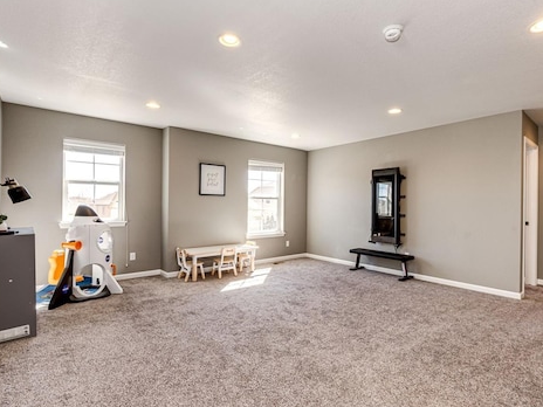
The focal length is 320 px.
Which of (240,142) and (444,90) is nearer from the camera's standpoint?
(444,90)

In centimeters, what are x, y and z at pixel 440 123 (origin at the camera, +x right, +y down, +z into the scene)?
(258, -122, 468)

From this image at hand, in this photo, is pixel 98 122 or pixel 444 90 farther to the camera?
pixel 98 122

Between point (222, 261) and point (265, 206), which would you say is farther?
point (265, 206)

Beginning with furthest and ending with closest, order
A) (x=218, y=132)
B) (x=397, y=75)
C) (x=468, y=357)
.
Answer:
(x=218, y=132)
(x=397, y=75)
(x=468, y=357)

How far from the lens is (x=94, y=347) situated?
9.46 feet

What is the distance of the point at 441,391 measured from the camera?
1.98 m

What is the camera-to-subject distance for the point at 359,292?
14.2 feet

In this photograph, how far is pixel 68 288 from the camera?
4250 mm

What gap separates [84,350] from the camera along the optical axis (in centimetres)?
285

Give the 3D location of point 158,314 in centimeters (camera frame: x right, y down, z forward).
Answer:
(-120, 121, 369)

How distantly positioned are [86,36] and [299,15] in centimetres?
169

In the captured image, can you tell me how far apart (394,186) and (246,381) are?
13.3ft

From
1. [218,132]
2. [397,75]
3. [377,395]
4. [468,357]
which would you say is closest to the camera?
[377,395]

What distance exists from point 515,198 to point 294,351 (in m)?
3.49

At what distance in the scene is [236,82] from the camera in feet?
11.3

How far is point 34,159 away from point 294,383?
454 centimetres

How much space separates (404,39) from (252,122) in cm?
296

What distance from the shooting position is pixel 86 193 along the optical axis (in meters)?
5.14

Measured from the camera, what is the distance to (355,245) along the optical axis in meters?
6.17

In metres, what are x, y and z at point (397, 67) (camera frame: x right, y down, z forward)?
(1.15, -1.24, 2.85)

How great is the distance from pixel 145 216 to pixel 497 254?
5335 millimetres

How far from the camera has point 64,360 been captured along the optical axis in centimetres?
267
